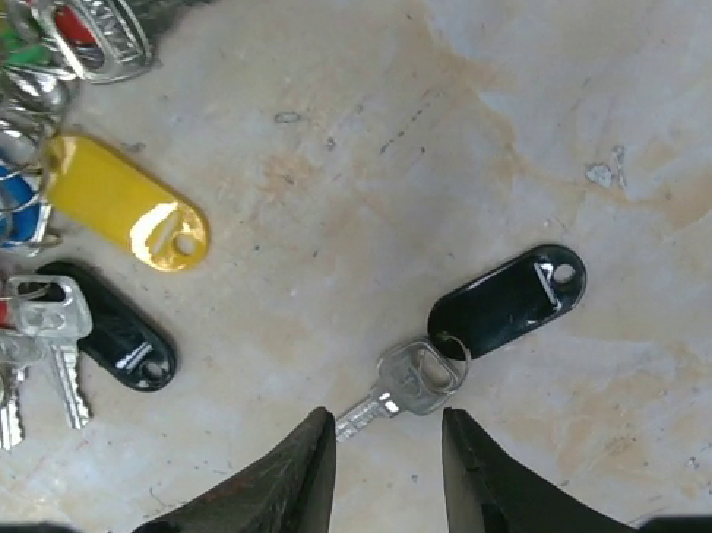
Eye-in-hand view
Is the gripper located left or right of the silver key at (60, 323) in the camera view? right
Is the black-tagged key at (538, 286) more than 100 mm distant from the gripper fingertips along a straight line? No
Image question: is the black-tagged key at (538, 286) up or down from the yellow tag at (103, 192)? down
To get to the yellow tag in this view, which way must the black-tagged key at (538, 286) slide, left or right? left
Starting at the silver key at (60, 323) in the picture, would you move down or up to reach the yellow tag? up
